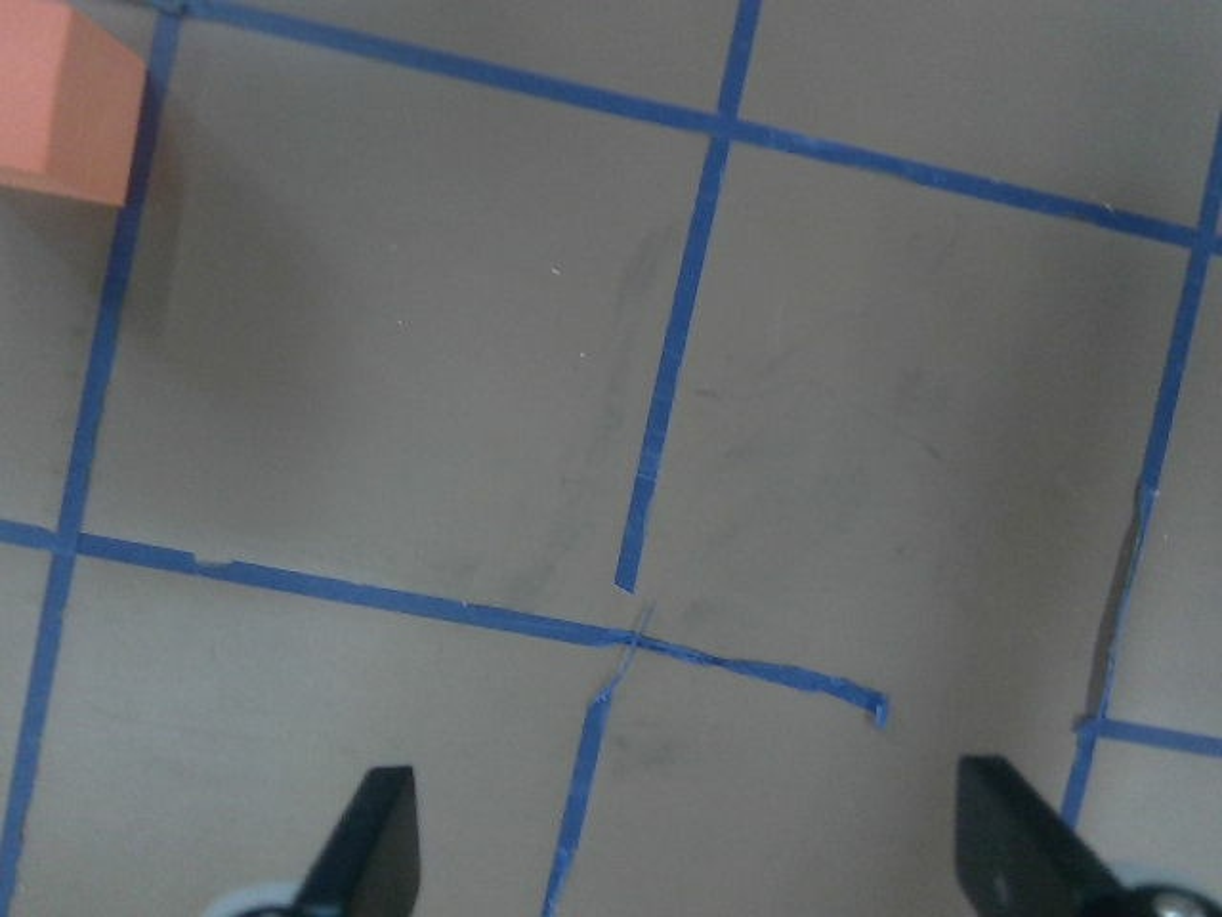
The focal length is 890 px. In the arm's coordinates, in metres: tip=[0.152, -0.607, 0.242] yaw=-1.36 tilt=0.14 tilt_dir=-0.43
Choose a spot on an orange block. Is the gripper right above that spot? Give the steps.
Orange block: at (69, 81)
Where the gripper would land: (599, 583)
Offset right in the picture ≈ -0.197 m
Offset up in the picture ≈ 0.202 m
Picture right, in the arm's axes = (cos(yaw), sin(yaw)) = (cos(-1.36), sin(-1.36)) = (0.209, -0.978)
Picture up, in the arm's axes = (-sin(yaw), cos(yaw)) = (0.978, 0.209)
Move = offset right * picture right + offset up * picture up = -0.197 * (0.209, -0.978) + 0.202 * (0.978, 0.209) = (0.156, 0.235) m
Goal = tip + move = (0.152, -0.607) + (0.156, 0.235) = (0.308, -0.372) m
Distance to move = sqrt(0.156^2 + 0.235^2) = 0.282 m
Lined up (within 0.02 m)? 0.282 >= 0.02, so no
